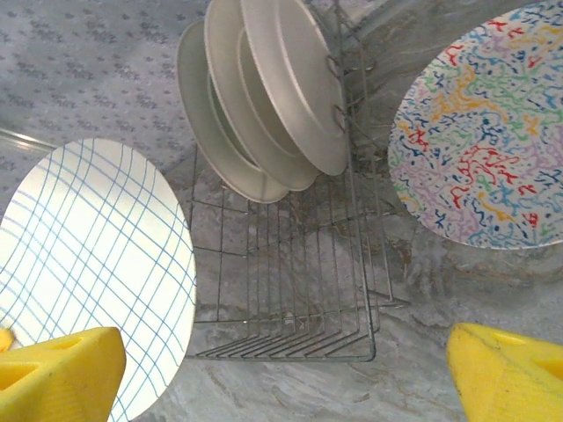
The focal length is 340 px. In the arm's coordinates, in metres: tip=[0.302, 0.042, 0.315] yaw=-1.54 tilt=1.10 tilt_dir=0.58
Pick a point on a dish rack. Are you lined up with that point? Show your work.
Dish rack: pixel (294, 290)
Where the gripper would land if lowered vertically: (542, 351)
Gap right in the picture ≈ -0.284 m
Gap up in the picture ≈ 0.095 m
Picture right, in the arm's axes = (cos(yaw), sin(yaw)) = (cos(-1.54), sin(-1.54)) = (0.031, -1.000)
Picture up, in the arm's axes = (-sin(yaw), cos(yaw)) = (1.000, 0.031)
Move = gap right × picture right + gap up × picture up = -0.284 × (0.031, -1.000) + 0.095 × (1.000, 0.031) = (0.086, 0.287) m
Target = tip + move = (0.302, 0.042) + (0.086, 0.287) = (0.388, 0.329) m
Length of the move = √(0.086² + 0.287²) = 0.300 m
Lined up (within 0.02 m)? 0.300 ≥ 0.02, so no
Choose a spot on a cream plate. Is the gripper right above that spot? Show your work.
Cream plate: pixel (223, 151)
Where the gripper would land if lowered vertically: (542, 351)
Gap right in the picture ≈ -0.217 m
Gap up in the picture ≈ 0.223 m
Picture right, in the arm's axes = (cos(yaw), sin(yaw)) = (cos(-1.54), sin(-1.54)) = (0.031, -1.000)
Picture up, in the arm's axes = (-sin(yaw), cos(yaw)) = (1.000, 0.031)
Move = gap right × picture right + gap up × picture up = -0.217 × (0.031, -1.000) + 0.223 × (1.000, 0.031) = (0.216, 0.224) m
Target = tip + move = (0.302, 0.042) + (0.216, 0.224) = (0.518, 0.266) m
Length of the move = √(0.216² + 0.224²) = 0.311 m
Lined up (within 0.02 m)? 0.311 ≥ 0.02, so no
